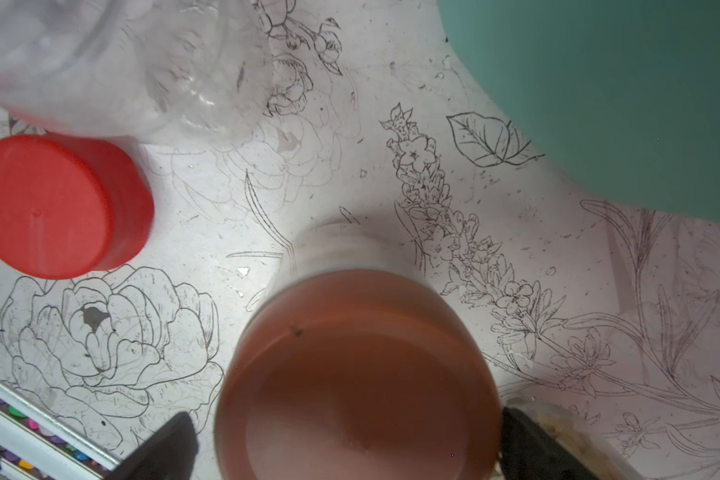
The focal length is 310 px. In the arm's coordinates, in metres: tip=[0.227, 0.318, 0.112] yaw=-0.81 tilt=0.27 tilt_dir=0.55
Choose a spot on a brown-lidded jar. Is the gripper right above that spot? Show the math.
Brown-lidded jar: at (357, 405)
Where the gripper would land: (348, 431)
Gap right in the image ≈ 0.001 m
Gap up in the image ≈ 0.014 m
Image right, in the arm's axes = (cos(yaw), sin(yaw)) = (cos(-0.81), sin(-0.81)) = (0.689, -0.724)
Image up, in the arm's axes = (-sin(yaw), cos(yaw)) = (0.724, 0.689)
Move = gap right · image right + gap up · image up = 0.001 · (0.689, -0.724) + 0.014 · (0.724, 0.689) = (0.011, 0.009) m
New position = tip + move = (0.227, 0.318) + (0.011, 0.009) = (0.238, 0.327) m
Distance to move = √(0.011² + 0.009²) = 0.014 m
Lined up (within 0.02 m)? 0.014 < 0.02, so yes
